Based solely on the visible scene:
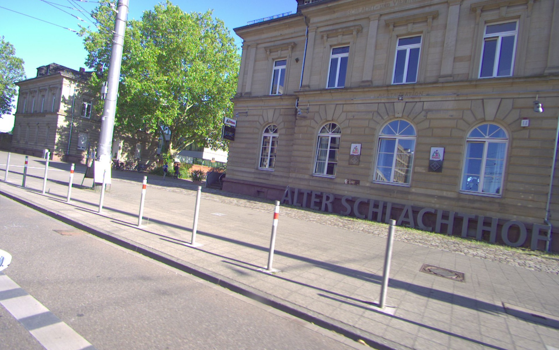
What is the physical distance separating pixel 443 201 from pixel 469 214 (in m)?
1.03

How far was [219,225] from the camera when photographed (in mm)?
7821

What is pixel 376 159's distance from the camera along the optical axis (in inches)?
531

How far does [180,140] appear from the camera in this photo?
42.0 m

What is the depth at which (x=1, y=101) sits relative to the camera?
45085 mm

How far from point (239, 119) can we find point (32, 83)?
122ft

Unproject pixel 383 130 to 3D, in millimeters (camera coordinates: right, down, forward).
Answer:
(4981, -2425, 13867)

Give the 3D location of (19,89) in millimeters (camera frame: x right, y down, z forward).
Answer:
(-38109, -13088, 41914)

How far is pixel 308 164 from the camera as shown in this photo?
1506 cm

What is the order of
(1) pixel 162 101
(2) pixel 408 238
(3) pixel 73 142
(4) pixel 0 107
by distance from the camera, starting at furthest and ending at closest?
(4) pixel 0 107, (3) pixel 73 142, (1) pixel 162 101, (2) pixel 408 238

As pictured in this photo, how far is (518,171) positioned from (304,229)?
8173 mm

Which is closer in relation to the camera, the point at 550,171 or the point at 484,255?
the point at 484,255

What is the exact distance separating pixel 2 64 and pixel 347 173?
5453 cm

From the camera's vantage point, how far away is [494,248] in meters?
9.45

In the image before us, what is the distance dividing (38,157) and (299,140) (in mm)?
37238

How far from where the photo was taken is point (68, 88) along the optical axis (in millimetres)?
34004

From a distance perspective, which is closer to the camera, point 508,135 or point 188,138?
point 508,135

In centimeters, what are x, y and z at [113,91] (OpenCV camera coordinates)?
(-681, -357, 1170)

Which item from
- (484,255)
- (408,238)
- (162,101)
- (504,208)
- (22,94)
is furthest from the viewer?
(22,94)

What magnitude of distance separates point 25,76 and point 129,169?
27258mm

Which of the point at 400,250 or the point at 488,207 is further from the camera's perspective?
the point at 488,207

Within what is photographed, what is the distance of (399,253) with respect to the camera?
6.99 metres

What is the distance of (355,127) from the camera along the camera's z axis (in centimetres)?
1383
